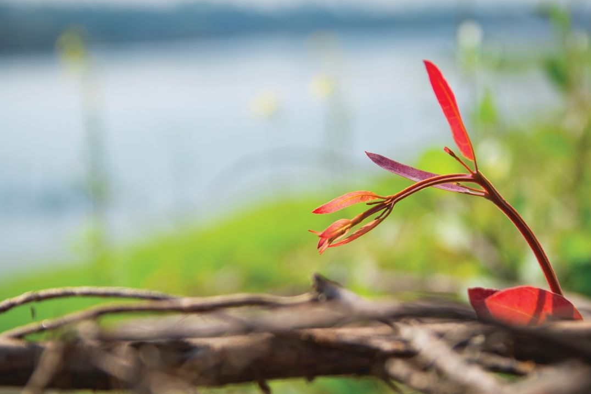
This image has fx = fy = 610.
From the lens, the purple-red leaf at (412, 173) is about 205 mm away.
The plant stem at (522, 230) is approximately 3 mm in width.
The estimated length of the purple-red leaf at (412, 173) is 38 mm.
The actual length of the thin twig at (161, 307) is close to 106 mm.
